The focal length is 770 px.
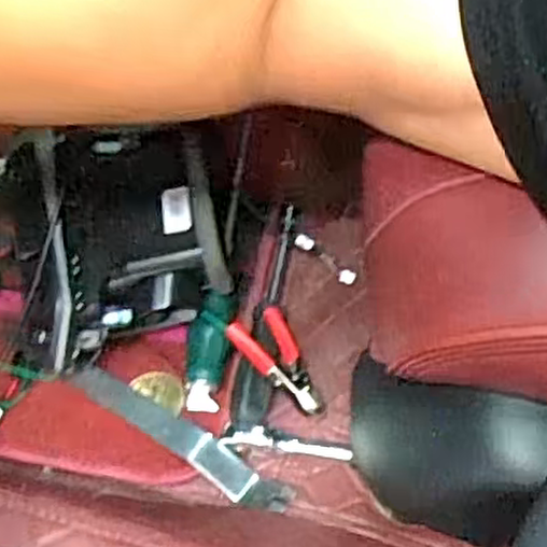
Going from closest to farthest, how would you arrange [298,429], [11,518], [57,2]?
[57,2] < [11,518] < [298,429]

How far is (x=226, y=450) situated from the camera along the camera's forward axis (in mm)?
467

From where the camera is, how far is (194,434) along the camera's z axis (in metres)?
0.473

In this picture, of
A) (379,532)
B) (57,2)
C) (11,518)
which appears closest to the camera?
(57,2)

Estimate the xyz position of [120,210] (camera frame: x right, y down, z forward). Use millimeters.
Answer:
(-94, -38, 479)

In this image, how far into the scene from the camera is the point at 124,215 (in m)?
0.479

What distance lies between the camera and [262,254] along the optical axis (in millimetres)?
544

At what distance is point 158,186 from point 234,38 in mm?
212

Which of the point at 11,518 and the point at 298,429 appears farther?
the point at 298,429

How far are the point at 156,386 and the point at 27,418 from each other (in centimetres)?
8.4

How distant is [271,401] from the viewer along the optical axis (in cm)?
49.2

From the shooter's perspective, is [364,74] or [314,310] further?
[314,310]

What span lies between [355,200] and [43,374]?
0.247 m

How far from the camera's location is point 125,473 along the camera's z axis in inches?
18.62

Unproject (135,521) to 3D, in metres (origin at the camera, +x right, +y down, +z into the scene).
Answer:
(-0.069, 0.124, 0.373)

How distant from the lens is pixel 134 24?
275 mm

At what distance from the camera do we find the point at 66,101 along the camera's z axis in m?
0.293

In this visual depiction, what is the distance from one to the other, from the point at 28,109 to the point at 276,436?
249mm

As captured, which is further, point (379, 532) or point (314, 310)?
point (314, 310)

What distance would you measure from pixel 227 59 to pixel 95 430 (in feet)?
0.926

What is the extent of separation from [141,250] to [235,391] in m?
0.106

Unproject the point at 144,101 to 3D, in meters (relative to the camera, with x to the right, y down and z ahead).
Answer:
(-0.049, -0.064, 0.300)

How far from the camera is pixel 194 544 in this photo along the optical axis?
0.367 meters
